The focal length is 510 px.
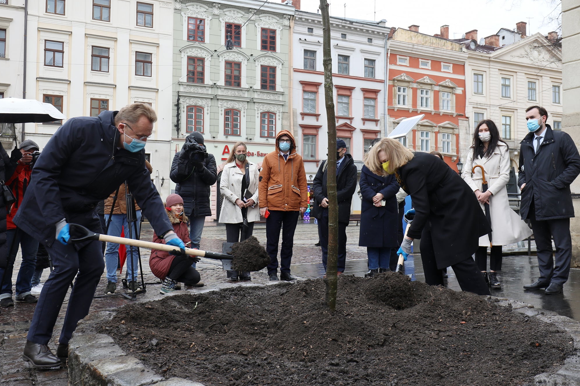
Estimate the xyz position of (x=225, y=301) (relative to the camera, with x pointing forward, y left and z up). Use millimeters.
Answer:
(4250, 537, -902)

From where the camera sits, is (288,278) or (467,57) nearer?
(288,278)

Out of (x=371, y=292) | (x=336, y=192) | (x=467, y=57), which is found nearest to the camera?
(x=336, y=192)

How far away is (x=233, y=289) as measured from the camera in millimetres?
4535

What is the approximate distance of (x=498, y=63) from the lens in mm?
39574

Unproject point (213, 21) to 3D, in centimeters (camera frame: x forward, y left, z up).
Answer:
(3123, 468, 1051)

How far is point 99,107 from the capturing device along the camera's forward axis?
93.7 feet

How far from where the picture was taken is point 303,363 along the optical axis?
289 centimetres

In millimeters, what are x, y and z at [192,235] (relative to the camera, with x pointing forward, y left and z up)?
(6990, 1338, -583)

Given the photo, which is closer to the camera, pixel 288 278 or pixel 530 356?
pixel 530 356

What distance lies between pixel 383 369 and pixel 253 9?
3191 centimetres

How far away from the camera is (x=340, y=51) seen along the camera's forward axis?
34.8 meters

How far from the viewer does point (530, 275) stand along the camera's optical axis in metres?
7.15

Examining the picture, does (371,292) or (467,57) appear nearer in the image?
(371,292)

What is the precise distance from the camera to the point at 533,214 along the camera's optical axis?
20.3 ft

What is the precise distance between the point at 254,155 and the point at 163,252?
2649cm

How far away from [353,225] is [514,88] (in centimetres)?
2307

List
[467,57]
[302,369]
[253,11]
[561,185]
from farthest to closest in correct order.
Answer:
[467,57]
[253,11]
[561,185]
[302,369]

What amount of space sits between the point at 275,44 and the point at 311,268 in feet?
88.0

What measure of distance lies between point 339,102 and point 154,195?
31.5 m

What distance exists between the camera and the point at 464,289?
4704 millimetres

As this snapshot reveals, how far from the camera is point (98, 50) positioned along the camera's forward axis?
28.8 meters

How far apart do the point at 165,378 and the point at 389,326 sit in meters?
1.70
